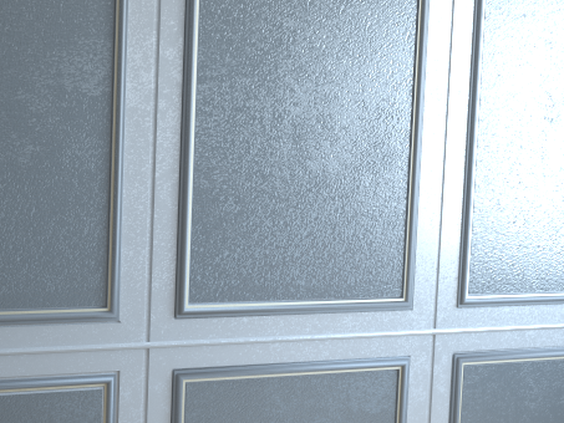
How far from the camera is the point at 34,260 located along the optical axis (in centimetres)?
309

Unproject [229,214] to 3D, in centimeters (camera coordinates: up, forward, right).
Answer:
(-1, 337, -16)

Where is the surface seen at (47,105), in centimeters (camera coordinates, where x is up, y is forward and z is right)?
(30, 307, -66)

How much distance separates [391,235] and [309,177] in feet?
1.20

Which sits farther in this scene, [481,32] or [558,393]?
[558,393]

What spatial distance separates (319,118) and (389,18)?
40cm

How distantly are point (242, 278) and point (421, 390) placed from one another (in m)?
0.79

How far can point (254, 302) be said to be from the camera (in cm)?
343

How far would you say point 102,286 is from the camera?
3196 mm

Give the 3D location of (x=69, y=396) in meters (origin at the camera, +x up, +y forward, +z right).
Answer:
(-0.54, 3.18, -0.62)

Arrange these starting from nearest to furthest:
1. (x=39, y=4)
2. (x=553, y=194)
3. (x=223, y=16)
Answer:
1. (x=39, y=4)
2. (x=223, y=16)
3. (x=553, y=194)

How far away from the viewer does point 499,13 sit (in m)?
3.77

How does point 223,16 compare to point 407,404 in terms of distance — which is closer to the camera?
point 223,16

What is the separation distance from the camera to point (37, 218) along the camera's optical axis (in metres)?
3.09

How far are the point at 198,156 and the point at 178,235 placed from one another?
0.25 meters

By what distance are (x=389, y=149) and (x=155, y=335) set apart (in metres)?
0.98

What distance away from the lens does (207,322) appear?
11.0ft

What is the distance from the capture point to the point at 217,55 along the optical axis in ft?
10.8

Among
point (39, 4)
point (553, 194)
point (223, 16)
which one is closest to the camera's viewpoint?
point (39, 4)

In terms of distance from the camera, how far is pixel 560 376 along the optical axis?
403 centimetres

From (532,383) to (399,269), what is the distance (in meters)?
0.71

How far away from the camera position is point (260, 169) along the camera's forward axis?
134 inches

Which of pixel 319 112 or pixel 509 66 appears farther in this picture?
pixel 509 66
